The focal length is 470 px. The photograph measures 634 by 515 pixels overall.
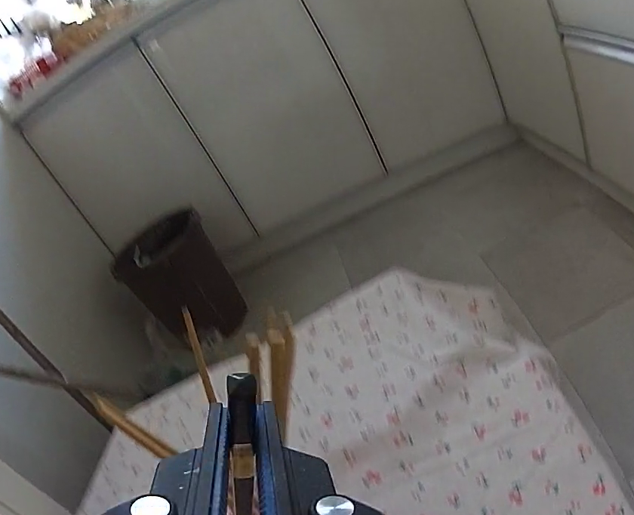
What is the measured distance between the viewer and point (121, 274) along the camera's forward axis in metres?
1.023

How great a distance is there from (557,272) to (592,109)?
1.119 ft

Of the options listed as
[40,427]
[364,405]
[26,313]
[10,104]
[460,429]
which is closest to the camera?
[460,429]

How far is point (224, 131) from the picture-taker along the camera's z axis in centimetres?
114.0

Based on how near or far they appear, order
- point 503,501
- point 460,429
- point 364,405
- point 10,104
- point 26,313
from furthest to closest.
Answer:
point 10,104 → point 26,313 → point 364,405 → point 460,429 → point 503,501

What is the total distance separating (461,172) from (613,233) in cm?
53.6

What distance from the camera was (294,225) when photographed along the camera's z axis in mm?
1316

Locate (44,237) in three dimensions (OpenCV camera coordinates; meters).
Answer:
(-0.641, -0.061, 0.972)

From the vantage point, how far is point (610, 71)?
0.663 meters

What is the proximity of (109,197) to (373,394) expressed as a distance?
98.0 cm

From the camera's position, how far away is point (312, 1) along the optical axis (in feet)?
3.314

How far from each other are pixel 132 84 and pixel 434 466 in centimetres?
105.9

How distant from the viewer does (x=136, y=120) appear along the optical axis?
1.084m

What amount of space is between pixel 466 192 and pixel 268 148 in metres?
0.539

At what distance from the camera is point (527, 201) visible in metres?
1.063

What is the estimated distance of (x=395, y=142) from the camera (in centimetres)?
123.2

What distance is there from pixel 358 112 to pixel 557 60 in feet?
1.755

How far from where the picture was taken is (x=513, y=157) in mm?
1240

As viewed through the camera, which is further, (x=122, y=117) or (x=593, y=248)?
(x=122, y=117)

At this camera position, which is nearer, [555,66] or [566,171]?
[555,66]

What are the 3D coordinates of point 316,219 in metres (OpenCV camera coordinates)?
(0.000, -0.108, 1.316)

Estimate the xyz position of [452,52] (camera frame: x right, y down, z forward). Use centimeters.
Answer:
(37.3, -54.4, 111.9)

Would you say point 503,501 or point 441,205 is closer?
point 503,501
